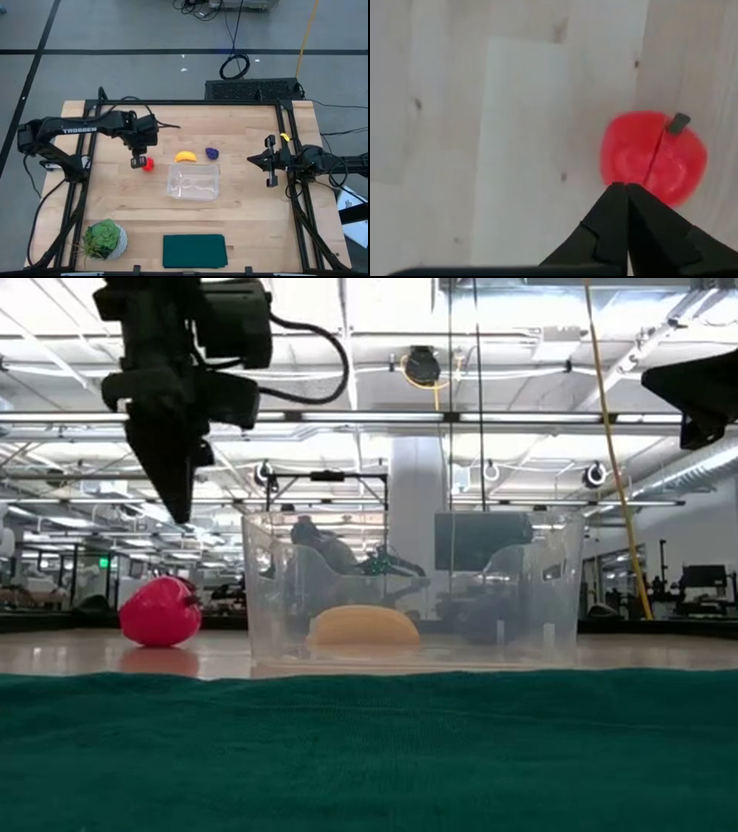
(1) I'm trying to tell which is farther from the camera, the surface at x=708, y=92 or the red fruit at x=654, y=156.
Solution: The surface at x=708, y=92 is further away.
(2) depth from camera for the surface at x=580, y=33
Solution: Somewhere near 19.8 cm.
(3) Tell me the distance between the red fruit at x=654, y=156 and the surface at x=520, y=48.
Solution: I get 10.2 cm.
